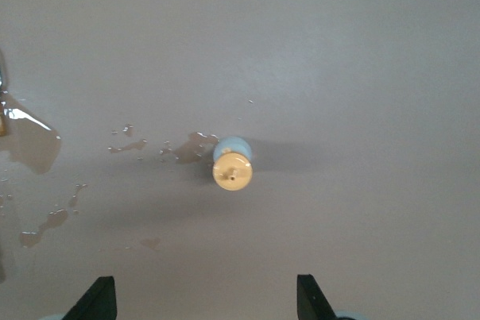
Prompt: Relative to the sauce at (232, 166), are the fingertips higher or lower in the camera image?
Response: Lower.

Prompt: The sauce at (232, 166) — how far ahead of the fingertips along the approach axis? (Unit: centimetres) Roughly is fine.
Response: Roughly 26 centimetres.

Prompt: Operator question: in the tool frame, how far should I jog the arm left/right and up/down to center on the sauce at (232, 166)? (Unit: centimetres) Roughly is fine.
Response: Right 2 centimetres, up 3 centimetres.

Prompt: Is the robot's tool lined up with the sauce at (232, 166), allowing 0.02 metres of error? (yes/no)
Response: no

